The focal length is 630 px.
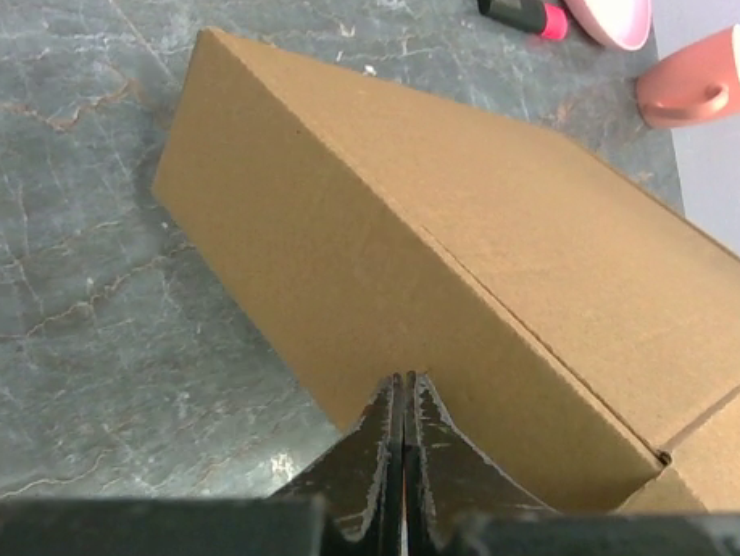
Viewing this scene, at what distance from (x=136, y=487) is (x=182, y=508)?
0.743ft

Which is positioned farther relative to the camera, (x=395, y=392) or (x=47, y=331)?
(x=47, y=331)

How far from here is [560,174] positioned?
28.2cm

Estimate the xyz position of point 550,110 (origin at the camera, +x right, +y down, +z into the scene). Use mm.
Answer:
(149, -138, 520)

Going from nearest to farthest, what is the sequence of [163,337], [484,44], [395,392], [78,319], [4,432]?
1. [395,392]
2. [4,432]
3. [78,319]
4. [163,337]
5. [484,44]

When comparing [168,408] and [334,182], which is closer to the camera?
[334,182]

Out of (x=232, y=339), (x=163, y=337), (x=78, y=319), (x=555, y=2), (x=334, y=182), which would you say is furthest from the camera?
(x=555, y=2)

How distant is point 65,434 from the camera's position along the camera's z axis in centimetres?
22.5

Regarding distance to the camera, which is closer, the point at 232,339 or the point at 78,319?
the point at 78,319

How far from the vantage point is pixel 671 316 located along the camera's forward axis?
0.605ft

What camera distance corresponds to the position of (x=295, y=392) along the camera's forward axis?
295mm

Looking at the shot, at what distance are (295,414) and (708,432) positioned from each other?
0.198 m

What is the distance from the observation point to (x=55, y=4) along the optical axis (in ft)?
0.828

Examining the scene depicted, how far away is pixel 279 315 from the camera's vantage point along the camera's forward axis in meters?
0.186

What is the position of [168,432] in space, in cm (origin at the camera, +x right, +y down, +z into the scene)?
(-7.9, 6.1, 25.0)

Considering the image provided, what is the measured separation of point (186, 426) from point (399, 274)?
5.71 inches

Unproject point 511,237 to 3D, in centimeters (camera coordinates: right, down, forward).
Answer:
(3.9, -1.1, 17.4)

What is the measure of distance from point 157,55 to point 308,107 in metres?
0.128

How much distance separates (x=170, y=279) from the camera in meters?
0.263

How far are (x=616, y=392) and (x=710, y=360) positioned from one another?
5.9 centimetres

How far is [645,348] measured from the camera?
153mm

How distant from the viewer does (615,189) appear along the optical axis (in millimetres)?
319

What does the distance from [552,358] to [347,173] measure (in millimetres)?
70
